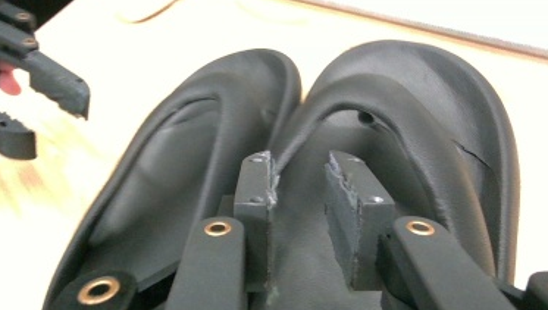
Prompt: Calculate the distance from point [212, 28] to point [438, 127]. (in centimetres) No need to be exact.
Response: 26 cm

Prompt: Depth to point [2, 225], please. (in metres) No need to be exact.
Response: 0.26 m

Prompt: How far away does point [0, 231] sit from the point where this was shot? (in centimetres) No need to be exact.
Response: 25 cm

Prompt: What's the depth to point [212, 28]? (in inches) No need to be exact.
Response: 12 in

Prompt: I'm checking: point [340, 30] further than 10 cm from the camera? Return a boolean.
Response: True

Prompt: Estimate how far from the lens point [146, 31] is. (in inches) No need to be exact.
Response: 14 in

